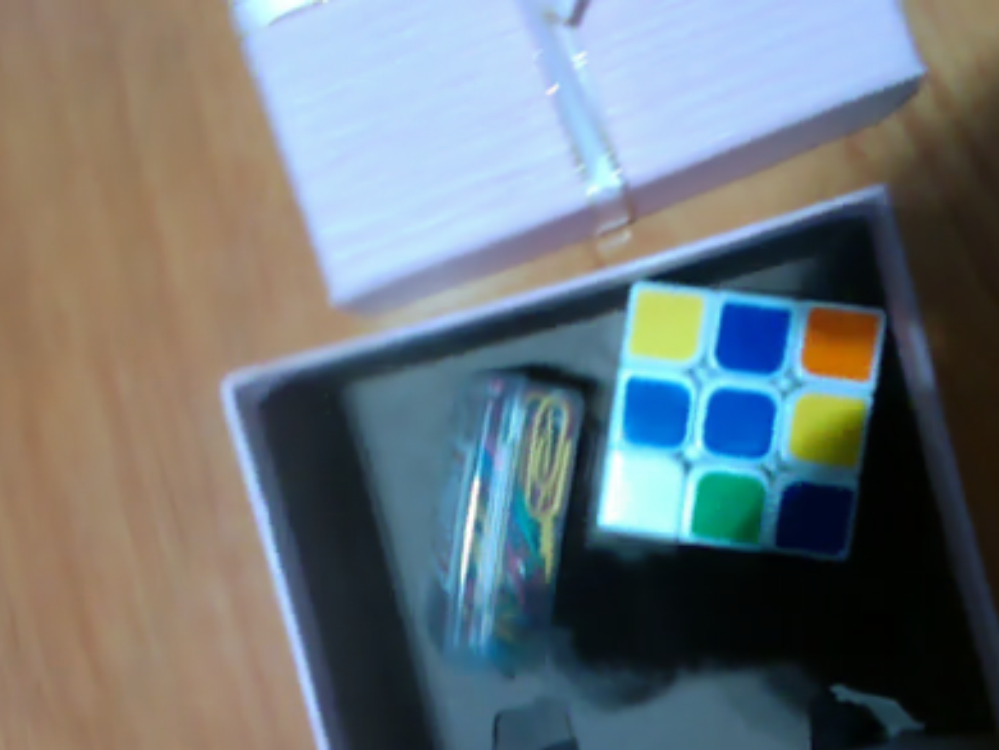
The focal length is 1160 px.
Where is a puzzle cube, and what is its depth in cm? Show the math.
Pixel: (749, 367)
Edge pixels: (722, 547), (758, 296)
Size in pixels = √((758 - 722)² + (547 - 296)²) = 254 px
Real size ≈ 5.5 cm
Distance = focal length · real size / size in pixels = 1160 · 5.5 / 254 = 25.1 cm
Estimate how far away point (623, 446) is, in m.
0.256
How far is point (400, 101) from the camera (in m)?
0.284
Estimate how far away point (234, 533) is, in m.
0.328
